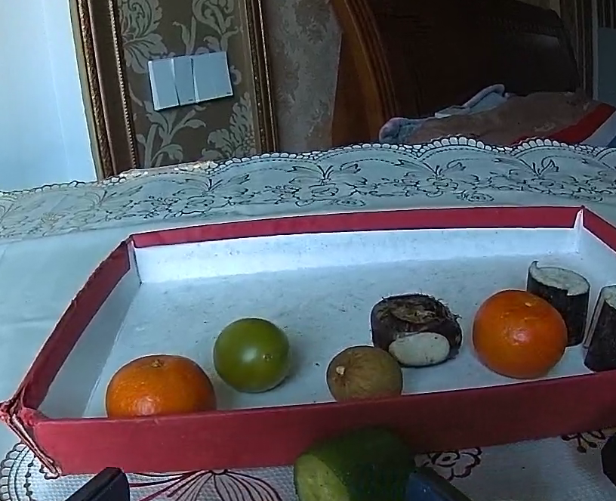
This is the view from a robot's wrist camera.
**So how far away from us is the green cucumber chunk located at 355,481 in this picture in cm? Just the number.**
16.1

**Estimate how far from the lens point 474,196 is. (in cm) Just the number.**
50.7

**depth from camera for point 523,34
(in cm) Just the number.**
200.7

